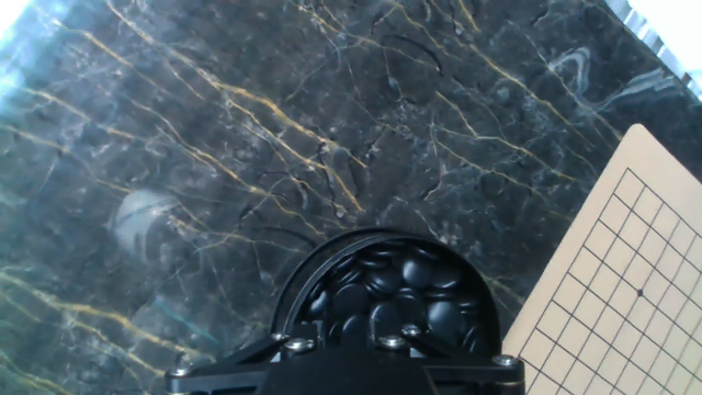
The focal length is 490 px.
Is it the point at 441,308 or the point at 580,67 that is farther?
the point at 580,67

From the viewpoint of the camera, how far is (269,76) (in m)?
0.294

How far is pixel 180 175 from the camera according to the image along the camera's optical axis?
0.921 feet

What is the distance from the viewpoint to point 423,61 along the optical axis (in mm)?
325

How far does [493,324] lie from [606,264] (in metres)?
0.143

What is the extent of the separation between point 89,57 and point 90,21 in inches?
0.75

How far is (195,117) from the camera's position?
11.12 inches

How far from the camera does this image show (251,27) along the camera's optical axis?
291mm

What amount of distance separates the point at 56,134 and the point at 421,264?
0.684ft

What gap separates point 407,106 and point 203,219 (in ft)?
0.478

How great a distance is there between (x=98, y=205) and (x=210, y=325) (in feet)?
0.297

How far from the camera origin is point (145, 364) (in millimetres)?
278

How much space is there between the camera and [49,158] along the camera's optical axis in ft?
0.855

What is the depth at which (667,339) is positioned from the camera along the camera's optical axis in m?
0.396

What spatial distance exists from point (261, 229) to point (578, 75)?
25.4 cm

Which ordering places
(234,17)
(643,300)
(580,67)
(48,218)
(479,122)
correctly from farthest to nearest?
(643,300)
(580,67)
(479,122)
(234,17)
(48,218)

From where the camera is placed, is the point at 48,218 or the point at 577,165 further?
the point at 577,165

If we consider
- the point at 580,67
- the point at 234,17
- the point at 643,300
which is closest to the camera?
the point at 234,17

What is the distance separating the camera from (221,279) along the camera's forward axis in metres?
0.289

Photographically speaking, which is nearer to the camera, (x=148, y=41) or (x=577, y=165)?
(x=148, y=41)

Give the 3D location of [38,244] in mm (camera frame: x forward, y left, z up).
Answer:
(260, 165, -27)

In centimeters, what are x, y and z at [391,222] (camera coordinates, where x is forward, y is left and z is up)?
(32.1, -2.4, -1.9)

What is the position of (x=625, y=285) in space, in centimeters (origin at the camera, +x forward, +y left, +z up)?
(38.2, -20.8, -7.1)
